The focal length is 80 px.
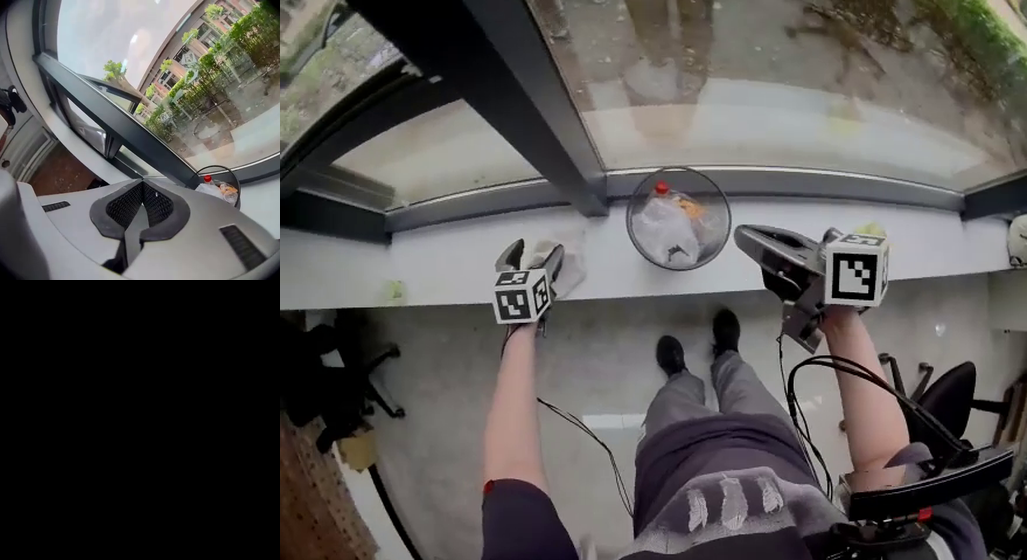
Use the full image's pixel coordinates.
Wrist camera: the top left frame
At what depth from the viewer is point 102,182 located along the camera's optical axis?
119.7 cm

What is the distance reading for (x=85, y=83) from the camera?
13.95 inches

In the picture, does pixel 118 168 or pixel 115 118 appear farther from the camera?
pixel 118 168

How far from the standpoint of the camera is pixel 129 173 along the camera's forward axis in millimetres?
1091

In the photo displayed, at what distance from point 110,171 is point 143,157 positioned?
79.7cm

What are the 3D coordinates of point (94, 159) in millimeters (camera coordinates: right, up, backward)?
(-589, -244, -977)

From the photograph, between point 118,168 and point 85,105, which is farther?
point 118,168

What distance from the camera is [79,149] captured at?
93.2 cm

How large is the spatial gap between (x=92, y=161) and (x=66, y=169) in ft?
3.933

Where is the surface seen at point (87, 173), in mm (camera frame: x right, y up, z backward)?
(-1158, -747, -1588)

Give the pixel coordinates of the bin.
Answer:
(220, 186)

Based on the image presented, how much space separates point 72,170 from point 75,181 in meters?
0.246

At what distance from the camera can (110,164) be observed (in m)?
1.040

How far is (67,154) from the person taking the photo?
154.4 cm

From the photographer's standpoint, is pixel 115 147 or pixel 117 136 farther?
pixel 115 147

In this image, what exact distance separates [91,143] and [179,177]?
1.041 m

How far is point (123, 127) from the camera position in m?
0.380

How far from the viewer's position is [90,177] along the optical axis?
1573 millimetres
